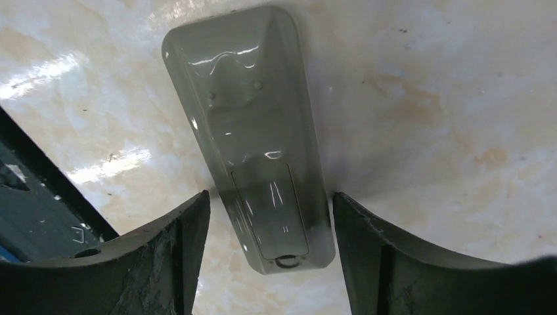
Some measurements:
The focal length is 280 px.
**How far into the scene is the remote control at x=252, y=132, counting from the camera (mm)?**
108 mm

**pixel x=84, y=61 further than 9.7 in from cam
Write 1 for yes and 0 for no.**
0

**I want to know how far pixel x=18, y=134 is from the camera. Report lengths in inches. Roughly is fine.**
5 in

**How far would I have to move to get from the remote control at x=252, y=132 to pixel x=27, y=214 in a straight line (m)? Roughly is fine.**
0.15 m

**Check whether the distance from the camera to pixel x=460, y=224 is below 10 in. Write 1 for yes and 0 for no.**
1

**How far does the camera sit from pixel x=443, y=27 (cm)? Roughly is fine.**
11 cm

